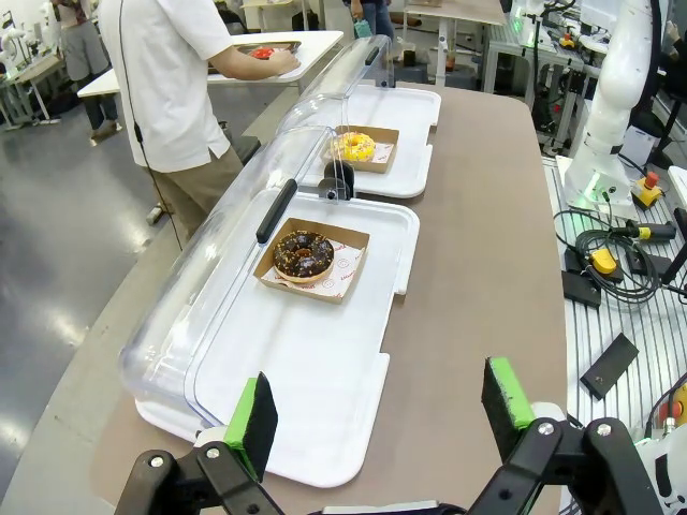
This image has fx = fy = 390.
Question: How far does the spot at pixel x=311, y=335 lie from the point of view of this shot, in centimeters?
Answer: Its depth is about 51.6 centimeters.

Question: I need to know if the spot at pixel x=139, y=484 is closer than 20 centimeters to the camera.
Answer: Yes.

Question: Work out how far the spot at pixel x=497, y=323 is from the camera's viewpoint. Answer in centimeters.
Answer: 52.5 centimeters from the camera.

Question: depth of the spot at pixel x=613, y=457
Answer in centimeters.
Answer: It's 6.8 centimeters away.

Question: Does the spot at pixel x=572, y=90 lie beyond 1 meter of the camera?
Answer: Yes.

